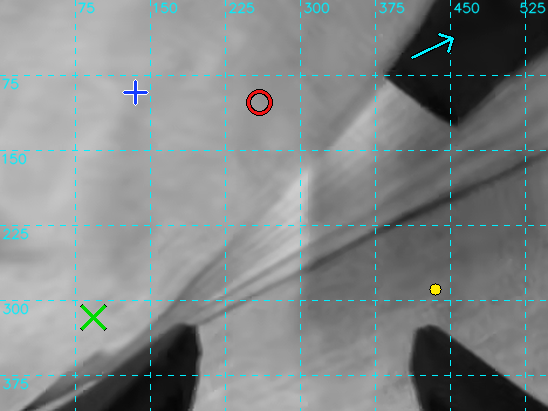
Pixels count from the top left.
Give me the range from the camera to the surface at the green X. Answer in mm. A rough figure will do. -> 226
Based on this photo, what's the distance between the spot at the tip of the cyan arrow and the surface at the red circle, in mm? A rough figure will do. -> 82
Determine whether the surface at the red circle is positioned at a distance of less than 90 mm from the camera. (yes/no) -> No.
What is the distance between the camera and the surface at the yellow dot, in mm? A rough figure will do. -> 168
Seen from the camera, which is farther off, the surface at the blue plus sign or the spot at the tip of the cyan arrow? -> surface at the blue plus sign
